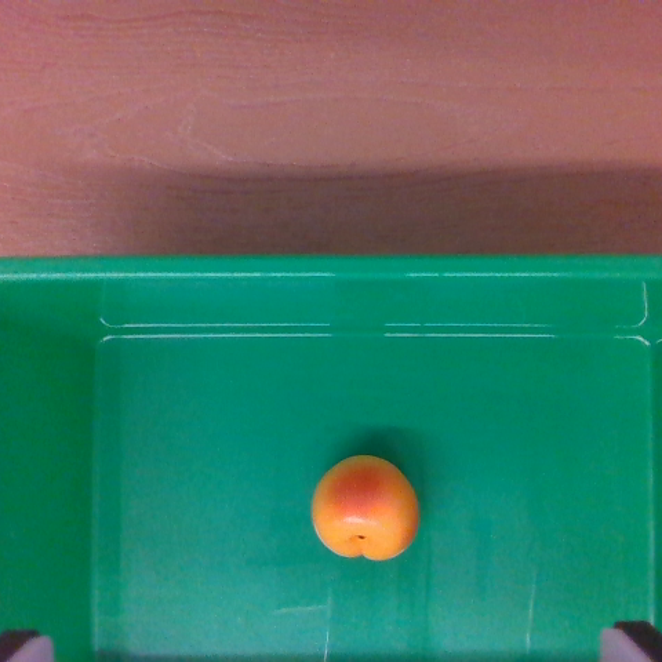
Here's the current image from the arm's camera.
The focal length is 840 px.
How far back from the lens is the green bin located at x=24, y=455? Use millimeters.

I'd say 449 millimeters.

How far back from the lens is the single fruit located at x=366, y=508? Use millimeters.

I'd say 464 millimeters.

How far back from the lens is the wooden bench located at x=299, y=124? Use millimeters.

I'd say 530 millimeters.

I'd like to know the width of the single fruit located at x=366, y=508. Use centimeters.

My estimate is 6.0 centimeters.

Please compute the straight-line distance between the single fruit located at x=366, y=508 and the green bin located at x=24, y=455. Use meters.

About 0.185 meters, straight-line.

